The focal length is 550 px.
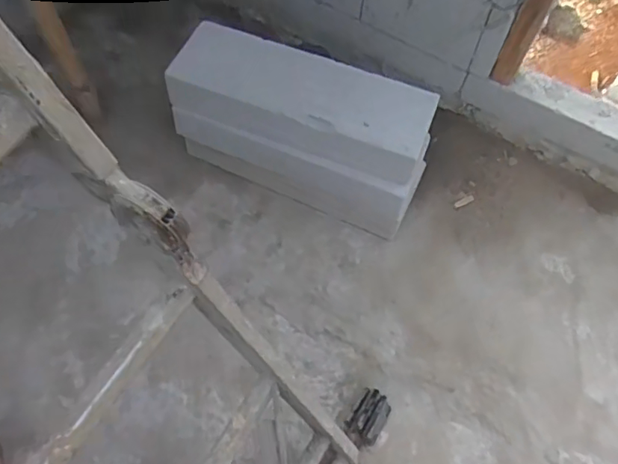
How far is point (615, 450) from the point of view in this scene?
3.906 ft

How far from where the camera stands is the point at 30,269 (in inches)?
52.33

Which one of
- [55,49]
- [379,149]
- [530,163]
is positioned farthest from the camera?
[530,163]

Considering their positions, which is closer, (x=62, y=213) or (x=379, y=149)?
(x=379, y=149)

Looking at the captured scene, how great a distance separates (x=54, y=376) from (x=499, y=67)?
123.0 centimetres

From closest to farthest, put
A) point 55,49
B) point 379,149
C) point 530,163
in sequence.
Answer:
point 379,149 < point 55,49 < point 530,163

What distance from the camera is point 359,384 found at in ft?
4.01

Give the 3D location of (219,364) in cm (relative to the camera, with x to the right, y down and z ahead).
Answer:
(-19.7, 29.2, 121.8)

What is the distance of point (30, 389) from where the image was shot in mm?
1177

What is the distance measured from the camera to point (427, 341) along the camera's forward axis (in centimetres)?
128.3

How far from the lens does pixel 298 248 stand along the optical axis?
4.511ft

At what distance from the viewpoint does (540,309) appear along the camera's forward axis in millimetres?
1327

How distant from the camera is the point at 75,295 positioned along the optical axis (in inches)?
51.48

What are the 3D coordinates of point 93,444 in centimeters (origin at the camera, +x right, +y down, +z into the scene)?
(-44.1, 43.6, 113.6)

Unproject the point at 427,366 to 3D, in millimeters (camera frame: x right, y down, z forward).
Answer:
(269, 304, 1256)

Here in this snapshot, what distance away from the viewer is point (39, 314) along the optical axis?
1283 mm

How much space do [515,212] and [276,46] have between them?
0.73 meters

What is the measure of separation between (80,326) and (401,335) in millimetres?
735

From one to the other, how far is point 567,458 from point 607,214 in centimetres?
65.2

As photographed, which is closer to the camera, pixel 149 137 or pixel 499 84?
pixel 499 84

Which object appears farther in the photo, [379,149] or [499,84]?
[499,84]

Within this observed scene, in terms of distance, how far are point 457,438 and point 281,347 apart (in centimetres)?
42.4

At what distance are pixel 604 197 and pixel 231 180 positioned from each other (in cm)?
99.6
